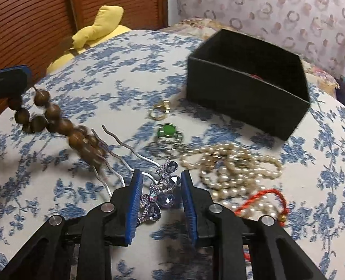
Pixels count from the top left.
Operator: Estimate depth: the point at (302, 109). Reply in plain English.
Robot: From where the picture was taken, the point at (302, 109) is about 125 millimeters away.
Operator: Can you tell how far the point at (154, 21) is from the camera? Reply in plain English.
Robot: The z-distance from the camera to the point at (154, 21) is 1057 millimeters.
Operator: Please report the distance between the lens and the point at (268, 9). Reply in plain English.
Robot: The image puts the point at (268, 9) at a depth of 1245 millimeters.
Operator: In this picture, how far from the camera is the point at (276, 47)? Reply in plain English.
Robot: The image puts the point at (276, 47) at a depth of 191 millimeters.
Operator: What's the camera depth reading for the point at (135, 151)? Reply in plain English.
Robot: The distance from the camera to the point at (135, 151) comes out to 156 millimeters.
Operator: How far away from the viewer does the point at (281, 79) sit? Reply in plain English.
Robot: In camera coordinates, the point at (281, 79) has a depth of 215 millimeters.
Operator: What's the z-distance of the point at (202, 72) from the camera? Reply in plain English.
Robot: The depth of the point at (202, 72) is 158 millimeters.
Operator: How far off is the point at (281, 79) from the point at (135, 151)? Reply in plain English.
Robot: A string stretched from the point at (135, 151) to the point at (281, 79) would measure 233 millimeters.
